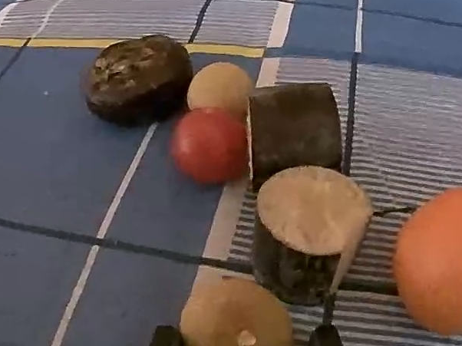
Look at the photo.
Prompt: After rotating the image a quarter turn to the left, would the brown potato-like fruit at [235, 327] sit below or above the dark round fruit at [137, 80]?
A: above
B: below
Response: A

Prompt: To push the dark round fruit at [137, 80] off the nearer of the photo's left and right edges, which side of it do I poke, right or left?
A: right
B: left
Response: A

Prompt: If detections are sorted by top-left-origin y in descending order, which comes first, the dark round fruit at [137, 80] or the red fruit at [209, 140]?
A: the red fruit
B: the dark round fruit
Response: A

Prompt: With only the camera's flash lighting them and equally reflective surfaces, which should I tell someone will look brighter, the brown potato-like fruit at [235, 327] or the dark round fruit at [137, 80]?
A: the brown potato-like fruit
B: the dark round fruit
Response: A

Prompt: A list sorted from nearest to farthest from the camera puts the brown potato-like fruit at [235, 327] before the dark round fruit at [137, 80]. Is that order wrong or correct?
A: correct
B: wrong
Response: A

